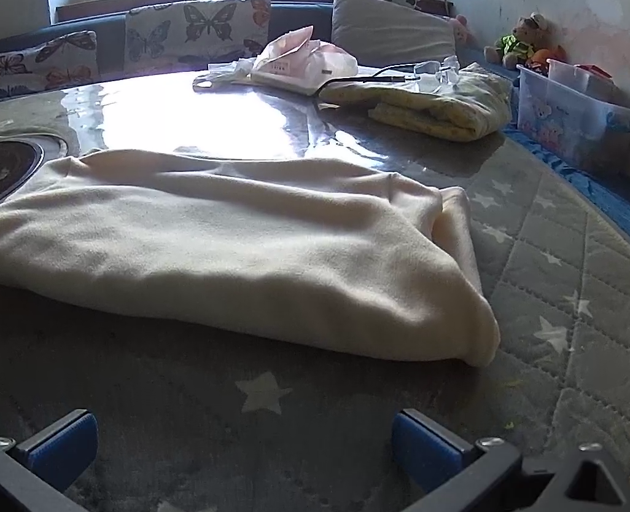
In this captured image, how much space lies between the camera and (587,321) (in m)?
0.222

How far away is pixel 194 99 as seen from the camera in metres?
0.522

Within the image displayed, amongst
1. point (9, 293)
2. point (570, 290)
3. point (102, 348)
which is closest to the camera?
point (102, 348)

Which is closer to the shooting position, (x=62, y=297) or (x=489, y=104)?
(x=62, y=297)

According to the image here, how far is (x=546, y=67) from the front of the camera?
1469 millimetres

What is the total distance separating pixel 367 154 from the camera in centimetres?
38.3

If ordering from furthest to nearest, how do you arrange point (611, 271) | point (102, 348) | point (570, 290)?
point (611, 271) > point (570, 290) > point (102, 348)

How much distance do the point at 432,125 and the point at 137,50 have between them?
167.2 cm

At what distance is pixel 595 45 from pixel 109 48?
1.975m

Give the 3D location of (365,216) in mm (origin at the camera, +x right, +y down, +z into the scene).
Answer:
(25, -20, 231)

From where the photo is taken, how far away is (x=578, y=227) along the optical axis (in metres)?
0.315

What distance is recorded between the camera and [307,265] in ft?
0.631

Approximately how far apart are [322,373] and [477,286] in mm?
88

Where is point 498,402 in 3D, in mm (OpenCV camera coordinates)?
(78, 58, 173)

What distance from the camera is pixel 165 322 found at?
0.647 ft

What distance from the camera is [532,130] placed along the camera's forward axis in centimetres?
147.5

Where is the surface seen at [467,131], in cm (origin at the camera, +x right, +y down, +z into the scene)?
(14.9, -12.0, 41.3)

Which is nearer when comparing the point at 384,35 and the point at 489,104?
the point at 489,104

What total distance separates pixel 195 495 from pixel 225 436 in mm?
26

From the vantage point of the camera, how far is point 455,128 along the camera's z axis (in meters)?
0.419

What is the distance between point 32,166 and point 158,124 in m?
0.137

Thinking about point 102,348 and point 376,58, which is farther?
point 376,58

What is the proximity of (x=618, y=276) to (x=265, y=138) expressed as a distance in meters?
0.310
